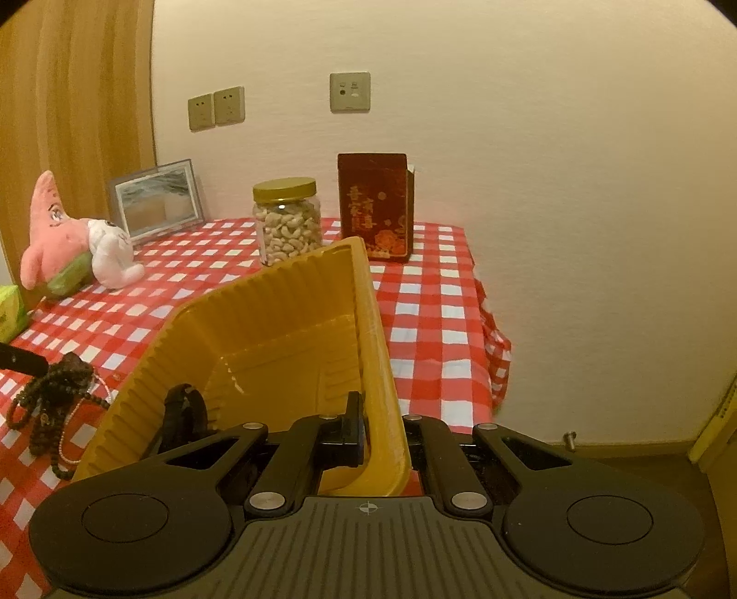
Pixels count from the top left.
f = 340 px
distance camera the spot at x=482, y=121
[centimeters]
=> 58.1 cm
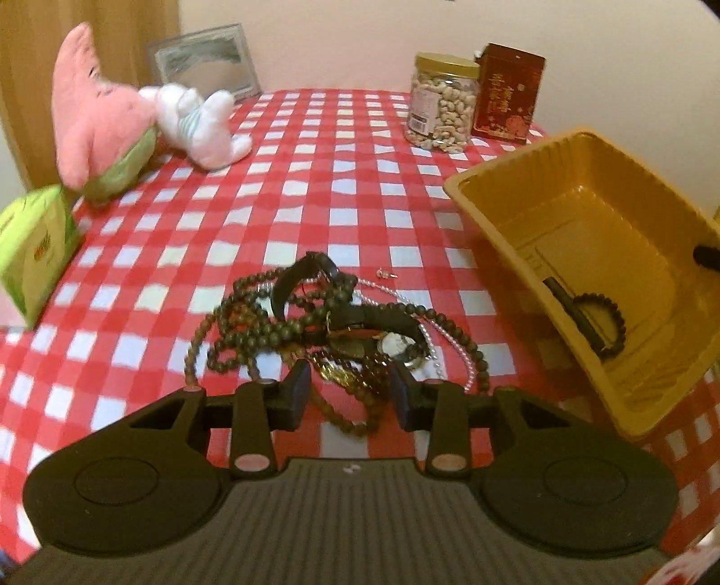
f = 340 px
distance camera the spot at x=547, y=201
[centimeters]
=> 31.8 cm
